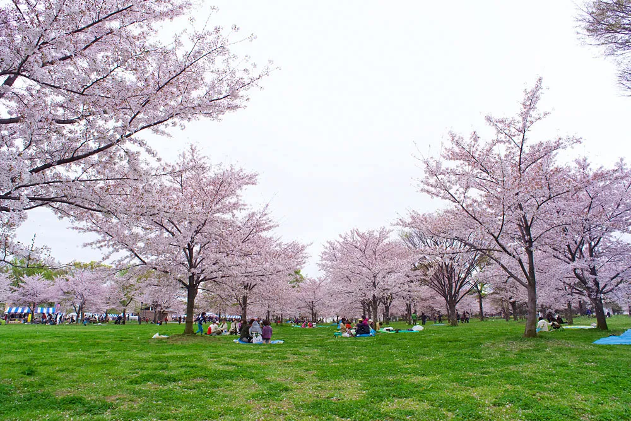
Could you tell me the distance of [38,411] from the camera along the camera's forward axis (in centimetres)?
500

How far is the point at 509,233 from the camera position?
14719 mm

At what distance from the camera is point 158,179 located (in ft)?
25.8

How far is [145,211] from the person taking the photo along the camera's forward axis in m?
7.39

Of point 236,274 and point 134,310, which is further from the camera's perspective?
point 134,310

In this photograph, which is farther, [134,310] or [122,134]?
[134,310]

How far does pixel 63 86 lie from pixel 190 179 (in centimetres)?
1238

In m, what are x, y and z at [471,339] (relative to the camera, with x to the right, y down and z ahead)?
(5.89, 4.88, 13.61)

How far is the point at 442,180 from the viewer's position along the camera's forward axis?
14500 millimetres

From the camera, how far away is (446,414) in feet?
16.0

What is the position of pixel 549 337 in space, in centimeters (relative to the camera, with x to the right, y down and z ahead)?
(865, 470, 1333)

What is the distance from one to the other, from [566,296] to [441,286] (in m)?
12.0

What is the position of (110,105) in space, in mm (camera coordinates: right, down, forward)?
(-3558, -1831, 6273)

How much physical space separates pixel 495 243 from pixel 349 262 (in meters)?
14.0

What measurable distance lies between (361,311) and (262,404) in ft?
137

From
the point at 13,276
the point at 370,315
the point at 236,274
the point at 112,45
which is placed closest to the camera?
the point at 112,45

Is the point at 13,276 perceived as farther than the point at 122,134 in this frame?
Yes

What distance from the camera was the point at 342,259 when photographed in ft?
100.0

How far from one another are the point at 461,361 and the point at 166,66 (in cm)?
922

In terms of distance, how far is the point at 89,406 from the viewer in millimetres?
5246

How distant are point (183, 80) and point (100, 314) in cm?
6565

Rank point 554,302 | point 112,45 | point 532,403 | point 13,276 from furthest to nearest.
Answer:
point 13,276 → point 554,302 → point 112,45 → point 532,403

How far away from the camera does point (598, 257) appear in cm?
1744
